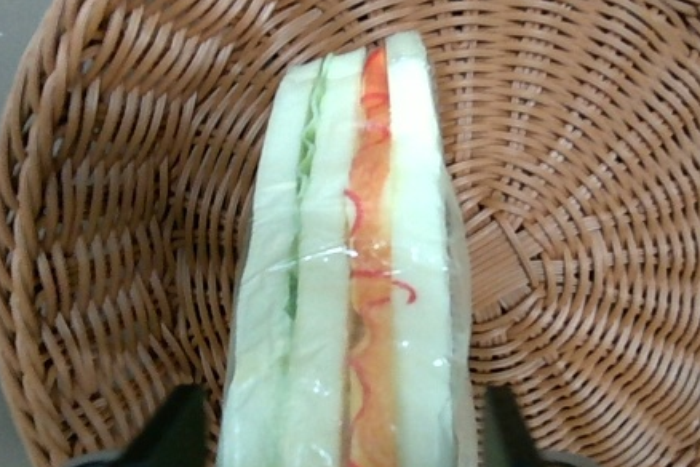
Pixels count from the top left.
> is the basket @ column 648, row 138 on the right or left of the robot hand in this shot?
right
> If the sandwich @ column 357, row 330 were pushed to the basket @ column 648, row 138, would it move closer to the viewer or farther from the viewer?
farther
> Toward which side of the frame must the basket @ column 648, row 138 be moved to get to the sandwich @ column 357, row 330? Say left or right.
left
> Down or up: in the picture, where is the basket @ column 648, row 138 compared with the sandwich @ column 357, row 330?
up
